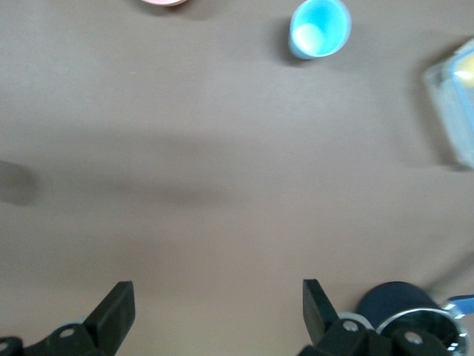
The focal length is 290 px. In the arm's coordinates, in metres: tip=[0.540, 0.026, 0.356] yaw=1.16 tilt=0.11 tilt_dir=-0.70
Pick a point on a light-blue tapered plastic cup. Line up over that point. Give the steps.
Light-blue tapered plastic cup: at (320, 26)
Spot straight below the gripper: (236, 168)
Error right in the image ≈ 0.138 m
Error up in the image ≈ 0.230 m
Image right, in the arm's axes = (cos(yaw), sin(yaw)) = (cos(1.16), sin(1.16)) = (0.399, 0.917)
Image up, in the arm's axes = (-sin(yaw), cos(yaw)) = (-0.917, 0.399)
Move = error right × image right + error up × image up = 0.138 × (0.399, 0.917) + 0.230 × (-0.917, 0.399) = (-0.156, 0.218) m
Goal = tip + move = (0.540, 0.026) + (-0.156, 0.218) = (0.384, 0.244) m
Distance to move = √((-0.156)² + 0.218²) = 0.268 m
Lined up to begin with (within 0.02 m)? 0.268 ≥ 0.02, so no
